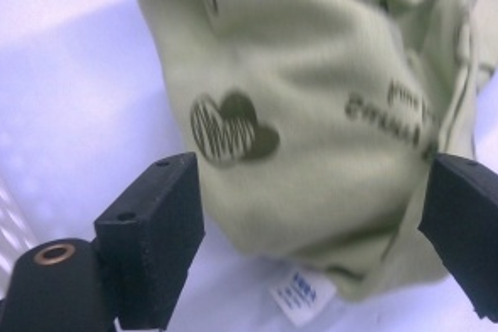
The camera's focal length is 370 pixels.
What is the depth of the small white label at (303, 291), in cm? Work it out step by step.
Real size ≈ 2.2 cm
Edge pixels: (289, 273), (320, 313)
Size in pixels = √((320 − 289)² + (313 − 273)²) = 51 px
Distance = focal length × real size ÷ size in pixels = 370 × 2.2 ÷ 51 = 16.0 cm
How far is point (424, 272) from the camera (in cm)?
12.9
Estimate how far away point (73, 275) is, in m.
0.07
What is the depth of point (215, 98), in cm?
12.2
